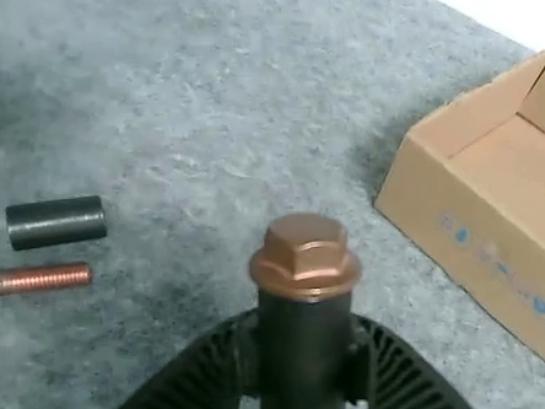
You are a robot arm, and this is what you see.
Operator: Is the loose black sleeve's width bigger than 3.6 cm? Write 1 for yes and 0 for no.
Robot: 0
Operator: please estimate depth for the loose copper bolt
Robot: The scene depth at the loose copper bolt is 20.3 cm.
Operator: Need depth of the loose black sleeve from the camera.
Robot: The z-distance from the camera to the loose black sleeve is 21.7 cm.
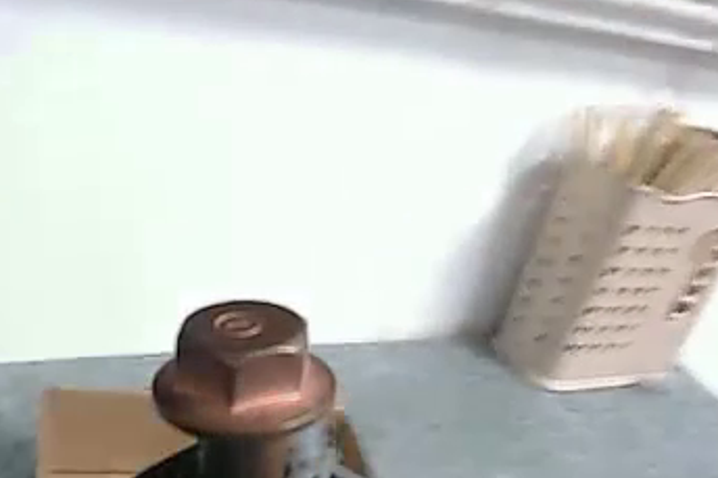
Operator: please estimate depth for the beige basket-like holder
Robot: The scene depth at the beige basket-like holder is 62.8 cm.
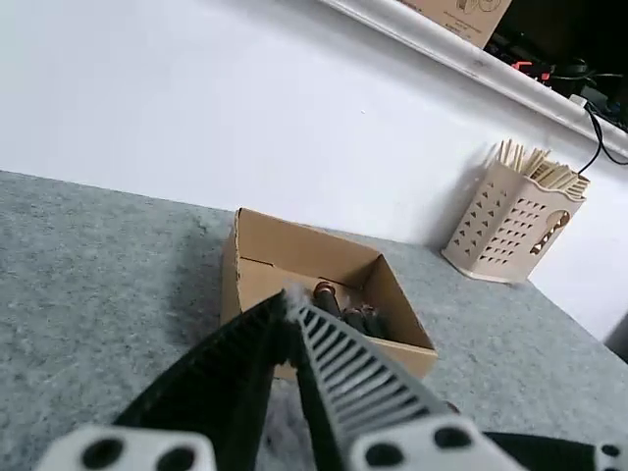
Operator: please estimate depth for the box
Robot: The scene depth at the box is 40.4 cm.
